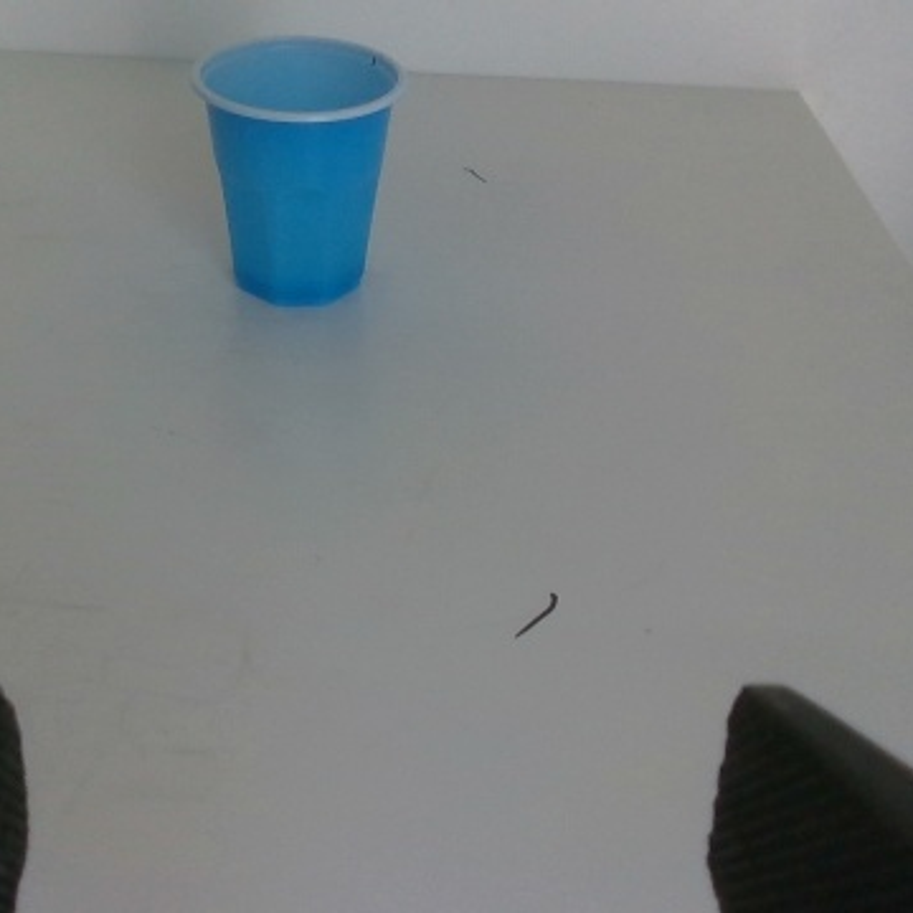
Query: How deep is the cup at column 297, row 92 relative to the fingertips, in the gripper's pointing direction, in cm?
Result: 33.8 cm
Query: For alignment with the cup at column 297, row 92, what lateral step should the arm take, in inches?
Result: Left 0.6 in
